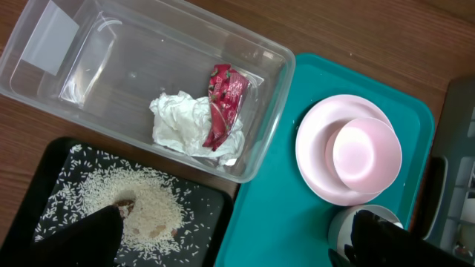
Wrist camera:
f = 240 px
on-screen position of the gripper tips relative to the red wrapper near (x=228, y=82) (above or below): Below.
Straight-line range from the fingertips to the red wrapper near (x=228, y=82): 28.6 cm.
